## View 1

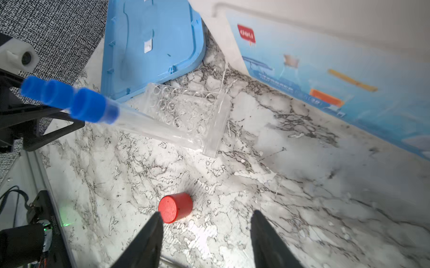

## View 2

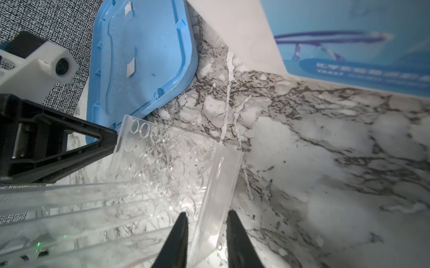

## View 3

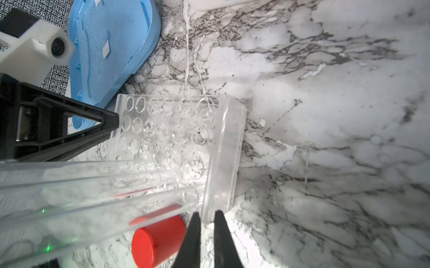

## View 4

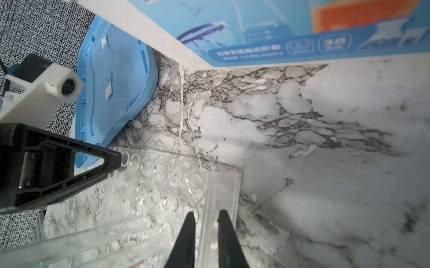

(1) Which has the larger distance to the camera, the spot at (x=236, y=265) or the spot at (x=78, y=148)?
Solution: The spot at (x=78, y=148).
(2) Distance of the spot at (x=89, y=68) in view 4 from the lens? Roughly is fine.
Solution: About 14 in.
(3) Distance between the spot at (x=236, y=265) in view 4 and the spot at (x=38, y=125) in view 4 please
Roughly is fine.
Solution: About 9 in.
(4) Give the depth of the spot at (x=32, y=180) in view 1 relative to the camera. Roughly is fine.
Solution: About 15 in.
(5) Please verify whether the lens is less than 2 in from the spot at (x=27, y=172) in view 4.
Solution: No.
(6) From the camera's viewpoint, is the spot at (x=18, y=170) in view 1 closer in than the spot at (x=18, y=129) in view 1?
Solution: No.
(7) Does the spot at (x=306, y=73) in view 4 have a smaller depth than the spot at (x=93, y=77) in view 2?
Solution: Yes.
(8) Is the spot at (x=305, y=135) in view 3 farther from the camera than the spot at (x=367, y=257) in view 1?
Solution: No.
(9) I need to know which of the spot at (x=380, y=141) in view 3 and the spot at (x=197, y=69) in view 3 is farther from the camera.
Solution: The spot at (x=197, y=69) in view 3.
